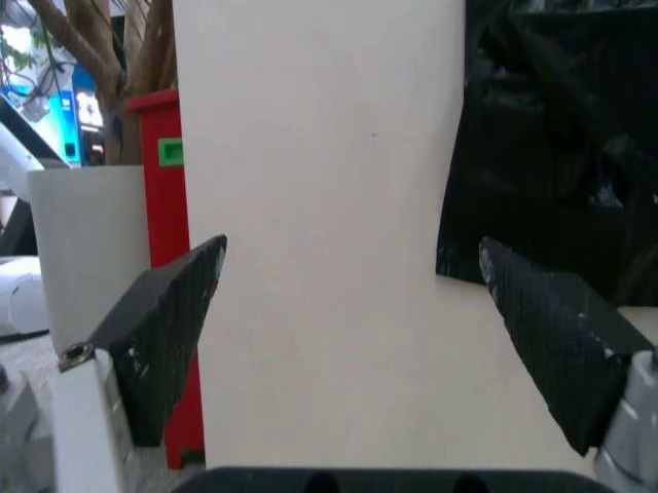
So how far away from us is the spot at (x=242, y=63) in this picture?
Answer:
45.3 centimeters
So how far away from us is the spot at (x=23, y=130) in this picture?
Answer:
115.7 centimeters
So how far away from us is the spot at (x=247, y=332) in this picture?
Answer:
49.2 centimeters
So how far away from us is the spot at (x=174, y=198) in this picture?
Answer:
63.0 centimeters
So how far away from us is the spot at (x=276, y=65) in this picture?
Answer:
44.7 centimeters
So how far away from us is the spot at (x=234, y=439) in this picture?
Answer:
51.2 centimeters
